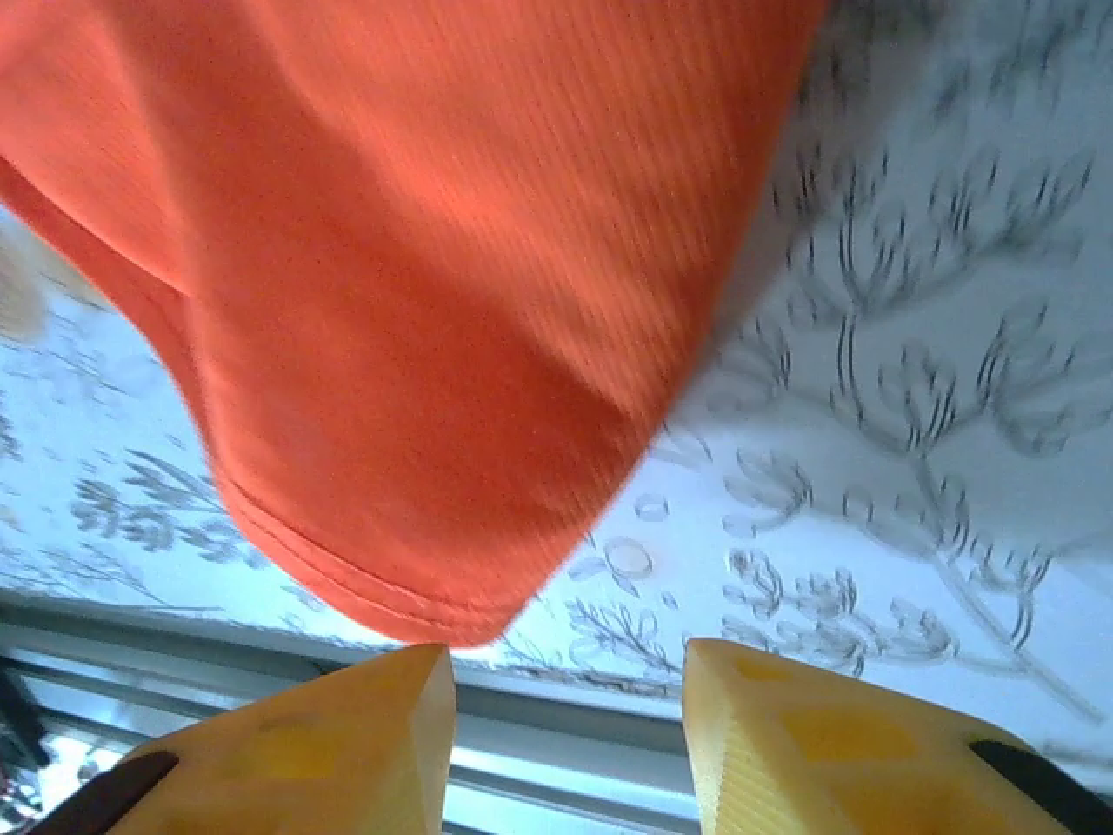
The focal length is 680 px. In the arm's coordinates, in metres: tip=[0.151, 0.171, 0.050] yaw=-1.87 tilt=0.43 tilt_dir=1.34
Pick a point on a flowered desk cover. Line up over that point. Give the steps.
Flowered desk cover: at (872, 496)
Where the gripper would land: (655, 523)
Gap right in the image ≈ 0.034 m
Gap up in the image ≈ 0.014 m
Image right, in the arm's axes = (cos(yaw), sin(yaw)) = (cos(-1.87), sin(-1.87)) = (-0.295, -0.956)
Image up, in the arm's axes = (-sin(yaw), cos(yaw)) = (0.956, -0.295)
Move = gap right × image right + gap up × image up = 0.034 × (-0.295, -0.956) + 0.014 × (0.956, -0.295) = (0.003, -0.037) m
Target = tip + move = (0.151, 0.171) + (0.003, -0.037) = (0.154, 0.134) m
Length of the move = √(0.003² + (-0.037)²) = 0.037 m
Lined up to begin with (within 0.02 m)? 0.037 ≥ 0.02, so no
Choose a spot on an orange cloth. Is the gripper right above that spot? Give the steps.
Orange cloth: at (419, 239)
Where the gripper would land: (655, 523)
Gap right in the image ≈ -0.027 m
Gap up in the image ≈ 0.054 m
Image right, in the arm's axes = (cos(yaw), sin(yaw)) = (cos(-1.87), sin(-1.87)) = (-0.295, -0.956)
Image up, in the arm's axes = (-sin(yaw), cos(yaw)) = (0.956, -0.295)
Move = gap right × image right + gap up × image up = -0.027 × (-0.295, -0.956) + 0.054 × (0.956, -0.295) = (0.060, 0.010) m
Target = tip + move = (0.151, 0.171) + (0.060, 0.010) = (0.211, 0.181) m
Length of the move = √(0.060² + 0.010²) = 0.061 m
Lined up (within 0.02 m)? 0.061 ≥ 0.02, so no
